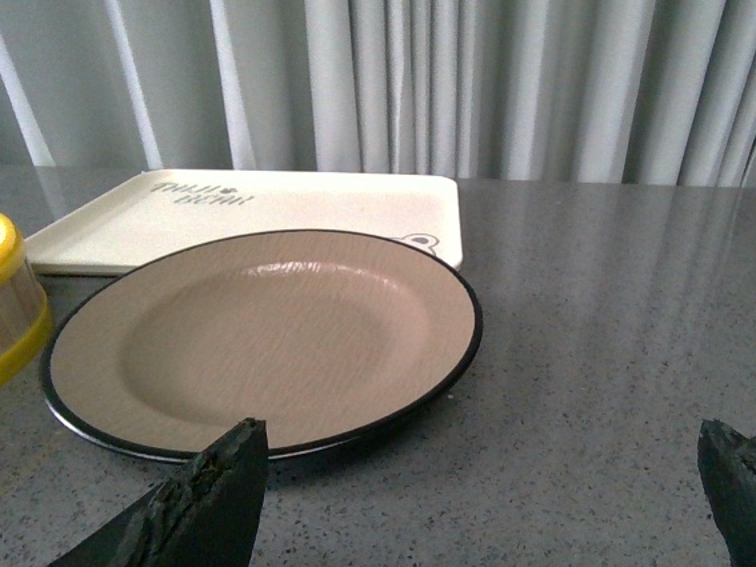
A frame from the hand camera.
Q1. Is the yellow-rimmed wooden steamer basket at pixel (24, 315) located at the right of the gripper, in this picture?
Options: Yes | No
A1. No

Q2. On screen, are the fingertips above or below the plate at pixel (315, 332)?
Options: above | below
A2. below

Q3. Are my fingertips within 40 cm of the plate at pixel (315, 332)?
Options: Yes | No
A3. Yes

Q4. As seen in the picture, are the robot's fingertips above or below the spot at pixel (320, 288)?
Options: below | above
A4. below

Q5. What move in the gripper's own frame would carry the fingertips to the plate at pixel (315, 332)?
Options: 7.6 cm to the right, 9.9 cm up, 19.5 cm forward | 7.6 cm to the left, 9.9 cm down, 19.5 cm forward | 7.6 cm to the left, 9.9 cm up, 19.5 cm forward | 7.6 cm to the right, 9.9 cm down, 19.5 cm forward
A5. 7.6 cm to the left, 9.9 cm down, 19.5 cm forward

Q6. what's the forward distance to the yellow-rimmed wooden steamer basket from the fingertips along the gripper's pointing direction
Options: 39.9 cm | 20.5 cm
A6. 20.5 cm

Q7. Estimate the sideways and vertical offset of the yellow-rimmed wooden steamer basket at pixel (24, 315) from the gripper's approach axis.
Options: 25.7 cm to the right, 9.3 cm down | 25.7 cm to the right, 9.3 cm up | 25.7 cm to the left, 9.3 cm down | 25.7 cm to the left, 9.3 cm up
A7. 25.7 cm to the left, 9.3 cm down

